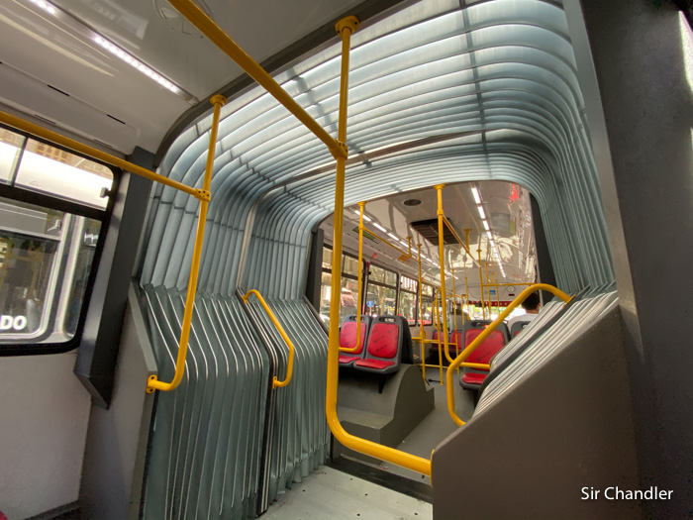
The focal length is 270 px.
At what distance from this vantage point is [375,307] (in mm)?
8023

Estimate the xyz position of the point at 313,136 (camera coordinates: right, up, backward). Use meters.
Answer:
(-0.26, 0.98, -2.15)

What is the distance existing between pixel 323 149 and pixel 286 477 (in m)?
2.80

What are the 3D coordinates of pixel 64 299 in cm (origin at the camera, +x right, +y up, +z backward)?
(-203, -29, -196)

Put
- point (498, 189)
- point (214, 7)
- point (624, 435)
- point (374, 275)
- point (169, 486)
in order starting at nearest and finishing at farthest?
1. point (624, 435)
2. point (214, 7)
3. point (169, 486)
4. point (498, 189)
5. point (374, 275)

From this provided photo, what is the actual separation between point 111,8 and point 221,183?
1.40 meters

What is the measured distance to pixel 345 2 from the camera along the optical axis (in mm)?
1188

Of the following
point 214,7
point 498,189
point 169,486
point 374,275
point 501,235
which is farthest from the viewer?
point 374,275

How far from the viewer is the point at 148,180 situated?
205cm

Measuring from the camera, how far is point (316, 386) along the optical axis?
2.81 m

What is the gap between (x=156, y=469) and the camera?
1.62 metres

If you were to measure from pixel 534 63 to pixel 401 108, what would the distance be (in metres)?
0.73

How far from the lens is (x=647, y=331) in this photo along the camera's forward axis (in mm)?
573

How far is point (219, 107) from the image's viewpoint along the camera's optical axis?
64.9 inches

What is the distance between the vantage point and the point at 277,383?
7.06 feet

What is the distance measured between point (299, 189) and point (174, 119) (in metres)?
1.33

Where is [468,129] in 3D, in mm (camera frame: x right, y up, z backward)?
(906, 969, -2018)

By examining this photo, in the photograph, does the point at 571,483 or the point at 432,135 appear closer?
the point at 571,483

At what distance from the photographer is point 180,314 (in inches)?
85.9

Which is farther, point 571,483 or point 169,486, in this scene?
point 169,486

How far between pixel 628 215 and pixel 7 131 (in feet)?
10.1

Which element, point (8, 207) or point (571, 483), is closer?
point (571, 483)

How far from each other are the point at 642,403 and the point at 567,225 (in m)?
1.49
